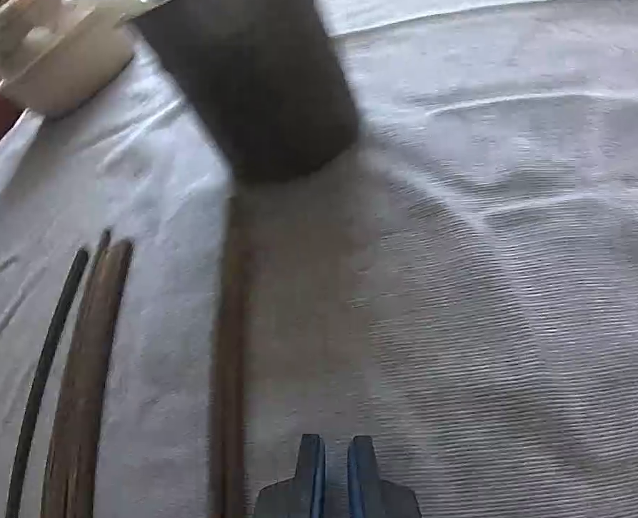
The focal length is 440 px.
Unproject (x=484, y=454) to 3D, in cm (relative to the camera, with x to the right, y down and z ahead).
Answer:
(4.8, 5.5, 11.0)

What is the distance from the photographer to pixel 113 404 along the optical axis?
0.167 m

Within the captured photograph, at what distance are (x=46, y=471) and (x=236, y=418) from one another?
0.109 metres

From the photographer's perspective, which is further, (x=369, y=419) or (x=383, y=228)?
(x=383, y=228)

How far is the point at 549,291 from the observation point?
0.429 feet

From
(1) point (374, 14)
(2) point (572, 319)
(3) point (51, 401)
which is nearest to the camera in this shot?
(2) point (572, 319)

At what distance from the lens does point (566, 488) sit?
3.76 inches

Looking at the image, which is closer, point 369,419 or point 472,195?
point 369,419

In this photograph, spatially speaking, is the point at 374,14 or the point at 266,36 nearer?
the point at 266,36

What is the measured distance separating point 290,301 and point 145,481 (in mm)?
90

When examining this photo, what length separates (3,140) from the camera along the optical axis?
50.7 cm

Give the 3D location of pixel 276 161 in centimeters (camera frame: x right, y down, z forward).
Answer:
(-1.9, -4.4, 19.4)

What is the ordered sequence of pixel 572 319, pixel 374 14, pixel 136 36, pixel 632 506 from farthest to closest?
pixel 374 14
pixel 136 36
pixel 572 319
pixel 632 506

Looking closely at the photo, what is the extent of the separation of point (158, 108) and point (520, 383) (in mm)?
309

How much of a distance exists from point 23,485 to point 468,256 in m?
0.230

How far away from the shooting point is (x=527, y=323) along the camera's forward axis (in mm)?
128

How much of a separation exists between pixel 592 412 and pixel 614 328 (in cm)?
2.9

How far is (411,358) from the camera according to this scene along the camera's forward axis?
0.444 ft

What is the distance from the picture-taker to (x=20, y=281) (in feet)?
0.846

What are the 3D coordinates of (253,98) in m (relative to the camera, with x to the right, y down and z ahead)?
(-0.026, -0.065, 0.168)

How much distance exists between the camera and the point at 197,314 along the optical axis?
0.581 ft

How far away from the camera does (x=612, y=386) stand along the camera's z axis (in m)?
0.106

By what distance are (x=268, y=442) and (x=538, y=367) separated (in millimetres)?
90
